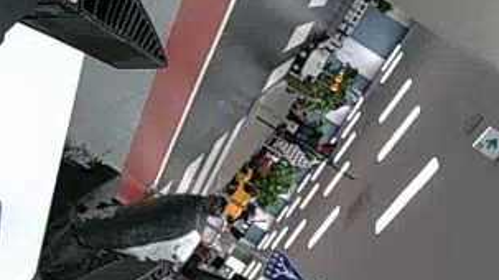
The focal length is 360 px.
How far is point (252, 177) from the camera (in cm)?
877.2
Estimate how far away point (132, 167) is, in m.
3.315
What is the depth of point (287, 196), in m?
8.880
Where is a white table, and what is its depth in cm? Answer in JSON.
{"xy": [33, 134], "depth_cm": 51.1}
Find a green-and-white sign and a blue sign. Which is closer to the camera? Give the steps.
Green-and-white sign: pixel (491, 144), depth ≈ 303.8 cm
Blue sign: pixel (280, 270), depth ≈ 382.4 cm
Depths: 303.8 < 382.4
Answer: green-and-white sign
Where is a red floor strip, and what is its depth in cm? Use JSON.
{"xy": [183, 68], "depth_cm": 298.4}
